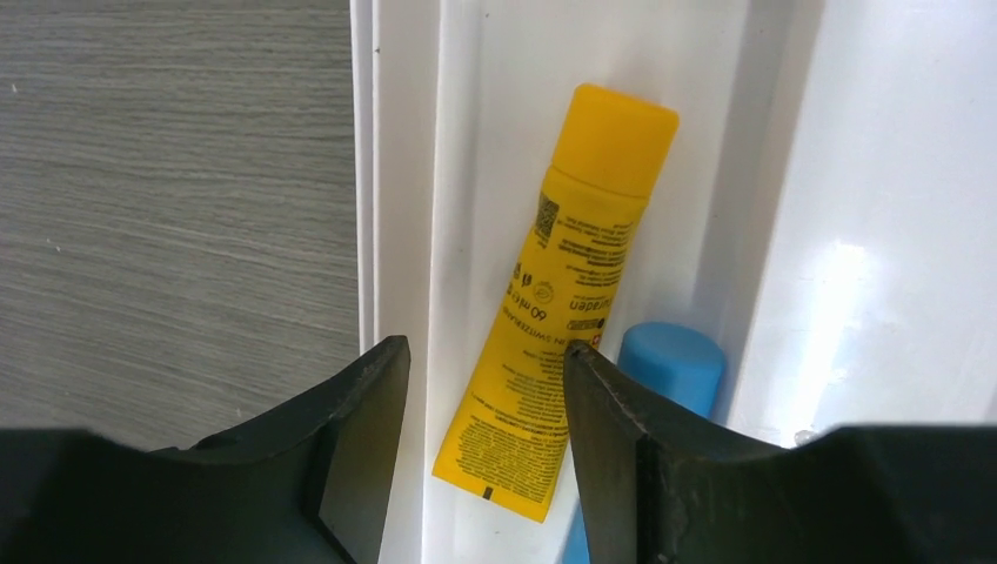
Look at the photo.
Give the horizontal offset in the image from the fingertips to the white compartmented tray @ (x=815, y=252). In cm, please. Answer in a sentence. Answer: In the left-right direction, the white compartmented tray @ (x=815, y=252) is displaced from the claw by 9.5 cm to the right.
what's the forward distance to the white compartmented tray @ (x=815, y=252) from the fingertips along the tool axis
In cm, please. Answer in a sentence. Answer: The axial distance from the jaws to the white compartmented tray @ (x=815, y=252) is 1.8 cm.
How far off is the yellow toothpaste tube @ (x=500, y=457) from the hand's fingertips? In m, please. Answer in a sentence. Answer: The gap from the gripper tips to the yellow toothpaste tube @ (x=500, y=457) is around 0.045 m.
